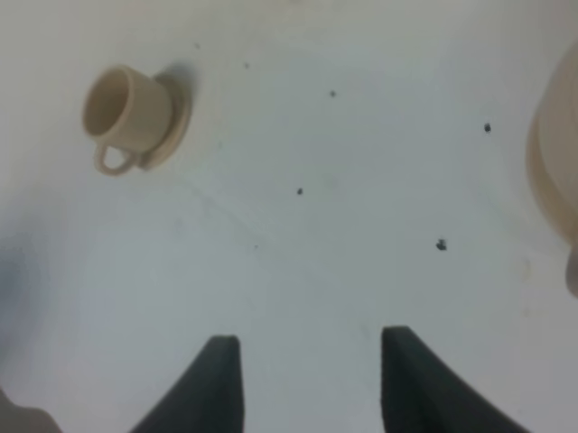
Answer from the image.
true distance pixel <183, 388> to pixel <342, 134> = 225 mm.
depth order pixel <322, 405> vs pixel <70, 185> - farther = Pixel <70, 185>.
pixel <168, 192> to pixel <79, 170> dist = 119 mm.
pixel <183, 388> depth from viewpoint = 93 mm.
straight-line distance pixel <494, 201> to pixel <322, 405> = 130 mm.
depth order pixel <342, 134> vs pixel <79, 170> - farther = Pixel <79, 170>.
